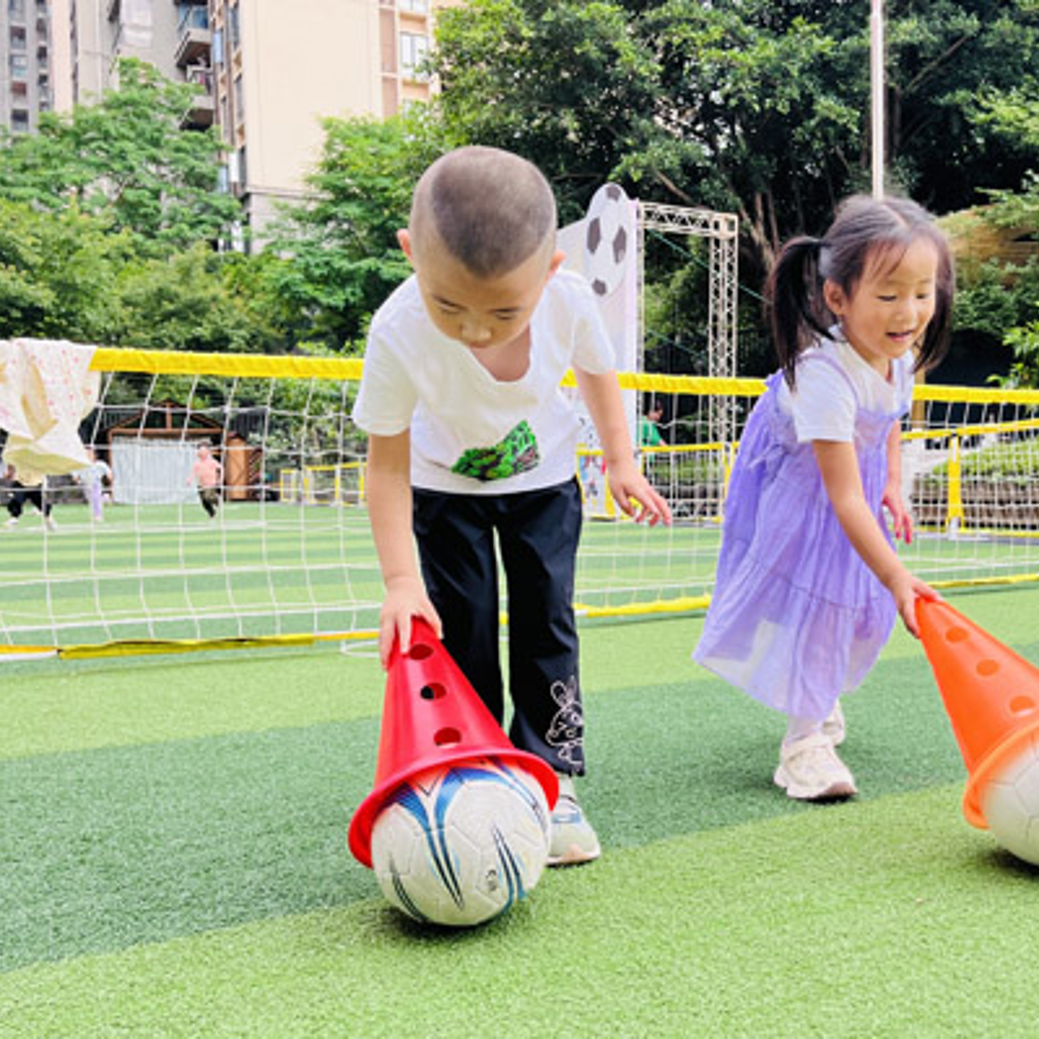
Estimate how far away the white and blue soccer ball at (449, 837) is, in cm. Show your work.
Endpoints: (370, 846), (551, 846)
Actual size ~ 28.4 cm
Apparent size = 551 - 370 = 181 px
Focal length ~ 1150 px
Distance from the camera = focal length * actual size / apparent size = 1150 * 28.4 / 181 = 180.4 cm
